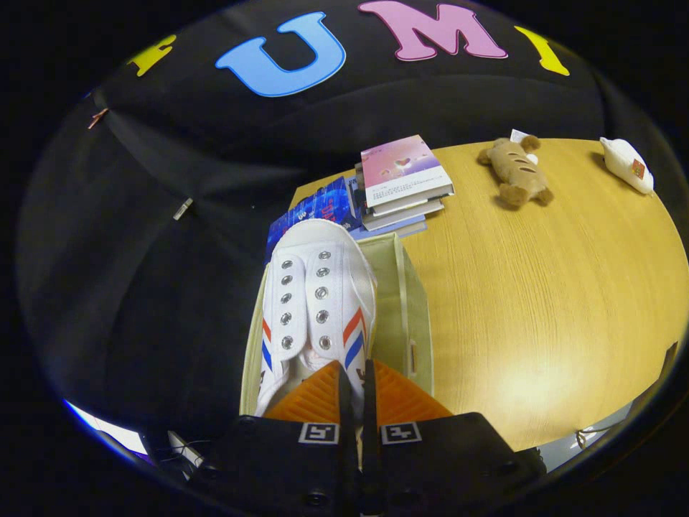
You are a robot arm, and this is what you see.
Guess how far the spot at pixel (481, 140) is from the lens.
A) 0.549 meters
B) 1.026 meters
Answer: A
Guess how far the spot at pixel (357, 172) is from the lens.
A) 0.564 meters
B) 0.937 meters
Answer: A
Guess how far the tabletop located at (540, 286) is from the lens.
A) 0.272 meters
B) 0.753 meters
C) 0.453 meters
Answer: A
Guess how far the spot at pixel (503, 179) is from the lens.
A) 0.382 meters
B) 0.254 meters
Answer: A
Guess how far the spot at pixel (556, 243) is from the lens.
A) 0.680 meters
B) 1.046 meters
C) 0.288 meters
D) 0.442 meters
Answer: C
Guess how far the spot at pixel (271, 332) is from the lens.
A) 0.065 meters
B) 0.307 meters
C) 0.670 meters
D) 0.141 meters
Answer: D
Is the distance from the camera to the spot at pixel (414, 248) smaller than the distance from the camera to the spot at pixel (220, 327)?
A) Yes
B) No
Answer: A
